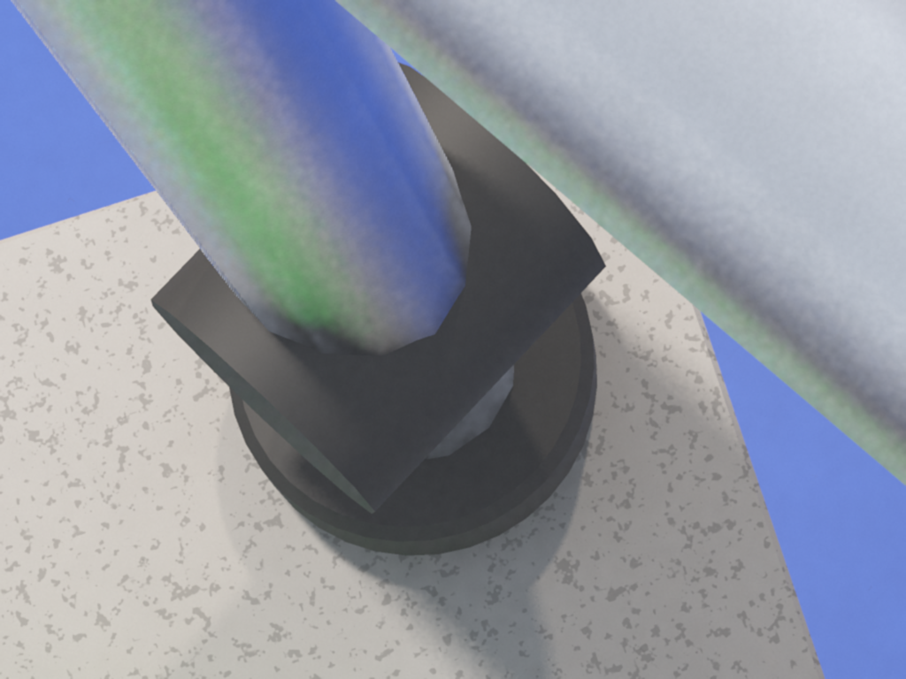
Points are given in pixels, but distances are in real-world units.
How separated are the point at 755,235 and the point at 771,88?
21 millimetres

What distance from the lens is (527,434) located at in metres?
0.939

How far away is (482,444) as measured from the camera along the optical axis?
0.940 m

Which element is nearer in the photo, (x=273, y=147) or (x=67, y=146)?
(x=273, y=147)

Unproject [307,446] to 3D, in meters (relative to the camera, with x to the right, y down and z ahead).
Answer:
(-0.041, 0.030, 0.843)

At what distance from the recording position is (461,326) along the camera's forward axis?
82.7cm

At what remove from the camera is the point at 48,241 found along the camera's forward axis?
100.4 cm

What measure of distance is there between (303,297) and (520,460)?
180 millimetres

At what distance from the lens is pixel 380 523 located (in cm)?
93.7

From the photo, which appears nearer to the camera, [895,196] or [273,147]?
[895,196]

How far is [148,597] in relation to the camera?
97.3cm

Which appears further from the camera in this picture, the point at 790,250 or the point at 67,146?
the point at 67,146

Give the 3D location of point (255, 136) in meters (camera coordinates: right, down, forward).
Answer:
(-0.045, -0.046, 0.682)

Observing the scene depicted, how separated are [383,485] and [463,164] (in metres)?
0.094

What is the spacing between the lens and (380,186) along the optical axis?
2.432ft

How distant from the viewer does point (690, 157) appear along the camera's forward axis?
1.293 ft

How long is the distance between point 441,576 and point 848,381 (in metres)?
0.570

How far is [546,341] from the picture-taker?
3.103 feet

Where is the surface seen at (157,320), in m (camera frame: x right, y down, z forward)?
(-0.098, -0.006, 0.995)

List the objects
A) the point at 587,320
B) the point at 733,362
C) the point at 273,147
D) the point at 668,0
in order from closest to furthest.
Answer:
the point at 668,0 < the point at 273,147 < the point at 587,320 < the point at 733,362

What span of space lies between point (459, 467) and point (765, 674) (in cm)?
11.8

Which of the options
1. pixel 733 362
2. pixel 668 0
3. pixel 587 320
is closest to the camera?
pixel 668 0

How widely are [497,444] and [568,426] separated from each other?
0.075ft
